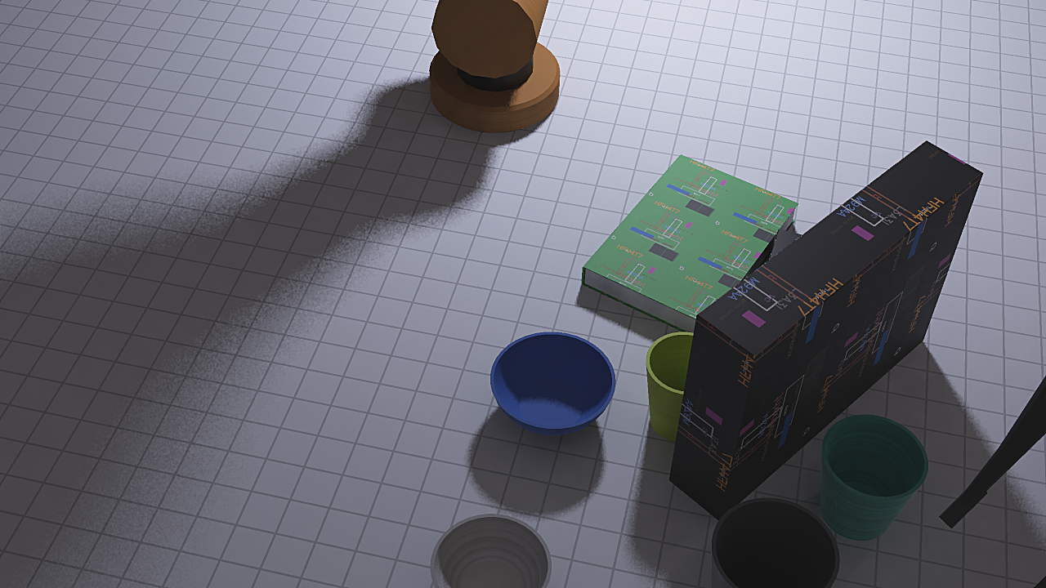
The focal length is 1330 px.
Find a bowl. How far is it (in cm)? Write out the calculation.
Location: (552, 382)
Edge pixels: (498, 355), (604, 409)
Apparent size = √((604 - 498)² + (409 - 355)²) = 119 px
Real size ≈ 10.3 cm
Depth = focal length × real size / apparent size = 1330 × 10.3 / 119 = 115.1 cm
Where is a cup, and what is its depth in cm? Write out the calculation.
Location: (869, 469)
Edge pixels: (872, 538), (876, 415)
Apparent size = √((876 - 872)² + (538 - 415)²) = 123 px
Real size ≈ 9.7 cm
Depth = focal length × real size / apparent size = 1330 × 9.7 / 123 = 104.9 cm
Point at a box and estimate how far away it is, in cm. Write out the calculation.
Location: (817, 327)
Edge pixels: (674, 447), (982, 175)
Apparent size = √((982 - 674)² + (447 - 175)²) = 411 px
Real size ≈ 33.1 cm
Depth = focal length × real size / apparent size = 1330 × 33.1 / 411 = 107.1 cm
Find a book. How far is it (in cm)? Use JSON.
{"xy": [688, 242], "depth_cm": 127.0}
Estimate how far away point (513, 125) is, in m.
1.405
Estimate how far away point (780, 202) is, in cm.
131.1
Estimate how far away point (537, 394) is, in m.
1.166
